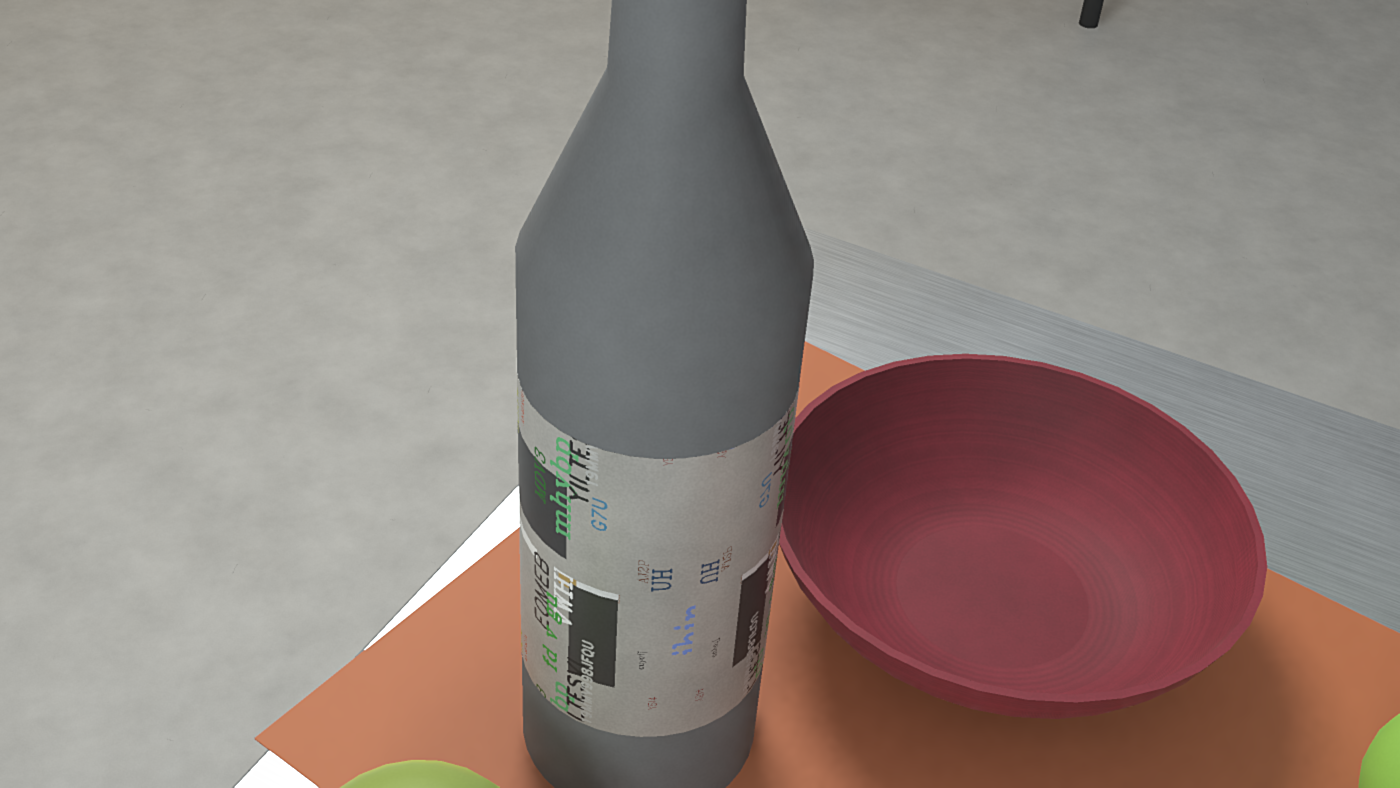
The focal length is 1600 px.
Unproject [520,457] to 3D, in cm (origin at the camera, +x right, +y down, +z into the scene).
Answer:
(-4.9, 1.7, 43.7)

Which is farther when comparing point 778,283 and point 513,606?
point 513,606

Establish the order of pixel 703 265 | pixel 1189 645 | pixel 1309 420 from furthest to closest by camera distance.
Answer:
pixel 1309 420
pixel 1189 645
pixel 703 265

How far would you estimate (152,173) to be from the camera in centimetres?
187.5

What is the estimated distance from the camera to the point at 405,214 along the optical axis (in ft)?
6.04

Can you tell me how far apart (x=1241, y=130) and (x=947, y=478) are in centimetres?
166.8

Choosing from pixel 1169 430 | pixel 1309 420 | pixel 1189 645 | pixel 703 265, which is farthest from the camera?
pixel 1309 420

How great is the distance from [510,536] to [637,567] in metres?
0.17

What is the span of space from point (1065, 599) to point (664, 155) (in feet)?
0.92

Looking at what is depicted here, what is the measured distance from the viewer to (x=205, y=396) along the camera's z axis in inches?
62.01

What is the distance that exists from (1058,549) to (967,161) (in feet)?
4.83

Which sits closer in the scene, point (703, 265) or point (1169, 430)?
point (703, 265)

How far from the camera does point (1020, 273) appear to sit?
182.4cm

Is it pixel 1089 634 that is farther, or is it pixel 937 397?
pixel 937 397

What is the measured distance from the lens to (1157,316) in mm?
1776

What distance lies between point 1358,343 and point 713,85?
5.163ft

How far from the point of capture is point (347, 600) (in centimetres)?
138.1

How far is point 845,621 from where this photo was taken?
50.1 centimetres

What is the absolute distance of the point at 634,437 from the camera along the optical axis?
0.40 m

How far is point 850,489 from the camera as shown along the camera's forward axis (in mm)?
592

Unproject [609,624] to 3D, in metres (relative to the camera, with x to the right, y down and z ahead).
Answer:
(-0.025, 0.064, 0.441)

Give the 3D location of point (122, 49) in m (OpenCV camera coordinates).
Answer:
(-0.757, -0.452, 2.096)

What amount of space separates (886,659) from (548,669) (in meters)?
0.11
